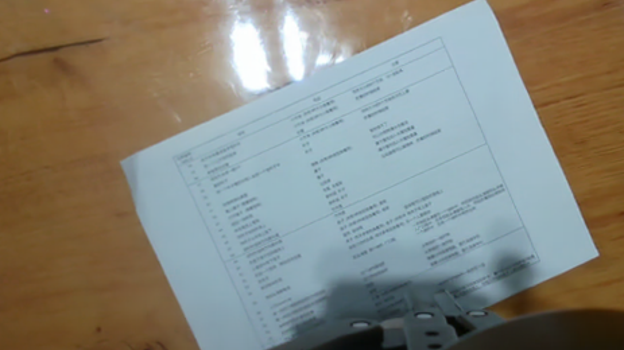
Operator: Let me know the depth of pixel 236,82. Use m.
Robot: 0.449 m
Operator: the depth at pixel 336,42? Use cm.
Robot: 44.8 cm
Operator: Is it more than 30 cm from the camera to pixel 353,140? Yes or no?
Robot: yes
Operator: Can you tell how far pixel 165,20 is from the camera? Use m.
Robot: 0.446 m
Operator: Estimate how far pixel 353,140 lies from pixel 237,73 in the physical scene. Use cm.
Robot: 9.9 cm
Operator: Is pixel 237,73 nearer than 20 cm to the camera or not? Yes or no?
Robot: no
